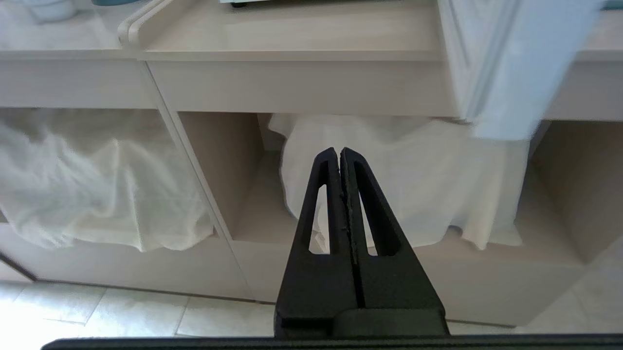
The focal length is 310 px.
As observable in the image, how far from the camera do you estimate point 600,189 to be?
0.663 m

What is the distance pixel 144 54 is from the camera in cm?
43.2

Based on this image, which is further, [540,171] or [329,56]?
[540,171]

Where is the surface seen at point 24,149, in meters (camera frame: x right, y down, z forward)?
(-0.755, -0.071, 0.828)

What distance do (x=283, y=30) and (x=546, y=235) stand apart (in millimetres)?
762

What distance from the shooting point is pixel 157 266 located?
3.101ft

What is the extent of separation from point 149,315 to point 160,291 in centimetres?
8.1

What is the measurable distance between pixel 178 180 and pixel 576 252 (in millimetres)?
948

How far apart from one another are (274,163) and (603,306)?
113.4cm

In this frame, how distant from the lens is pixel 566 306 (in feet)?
3.310

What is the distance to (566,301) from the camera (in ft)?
3.331

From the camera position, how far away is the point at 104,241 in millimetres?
835

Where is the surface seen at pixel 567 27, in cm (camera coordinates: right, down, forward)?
(14.2, -8.3, 17.5)

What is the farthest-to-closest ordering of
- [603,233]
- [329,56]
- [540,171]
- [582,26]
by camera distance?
1. [540,171]
2. [603,233]
3. [329,56]
4. [582,26]

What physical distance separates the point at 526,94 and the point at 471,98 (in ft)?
0.109

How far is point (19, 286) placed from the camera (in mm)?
1171

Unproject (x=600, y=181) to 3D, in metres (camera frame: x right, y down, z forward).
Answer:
(0.609, 0.010, 0.666)

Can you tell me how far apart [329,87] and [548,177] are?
72.2 centimetres

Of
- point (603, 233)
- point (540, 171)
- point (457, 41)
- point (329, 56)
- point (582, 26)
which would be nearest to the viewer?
point (582, 26)

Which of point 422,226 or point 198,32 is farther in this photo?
point 422,226

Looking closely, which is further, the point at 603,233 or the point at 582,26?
the point at 603,233

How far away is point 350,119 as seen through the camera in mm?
605

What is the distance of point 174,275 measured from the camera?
98.8cm
